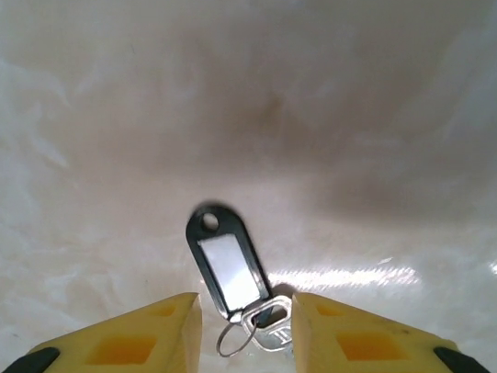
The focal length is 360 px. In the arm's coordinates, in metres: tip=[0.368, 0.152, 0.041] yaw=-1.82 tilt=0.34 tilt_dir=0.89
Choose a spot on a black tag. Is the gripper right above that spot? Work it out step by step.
Black tag: pixel (231, 267)
Spot straight below the gripper: (276, 248)
Error right in the image ≈ -0.016 m
Error up in the image ≈ -0.010 m
Image right, in the arm's axes = (cos(yaw), sin(yaw)) = (cos(-1.82), sin(-1.82)) = (-0.247, -0.969)
Image up, in the arm's axes = (-sin(yaw), cos(yaw)) = (0.969, -0.247)
Move = error right × image right + error up × image up = -0.016 × (-0.247, -0.969) + (-0.010) × (0.969, -0.247) = (-0.006, 0.018) m
New position = tip + move = (0.368, 0.152) + (-0.006, 0.018) = (0.362, 0.170) m
Distance to move = √((-0.006)² + 0.018²) = 0.019 m
Lined up (within 0.02 m)? 0.019 < 0.02, so yes
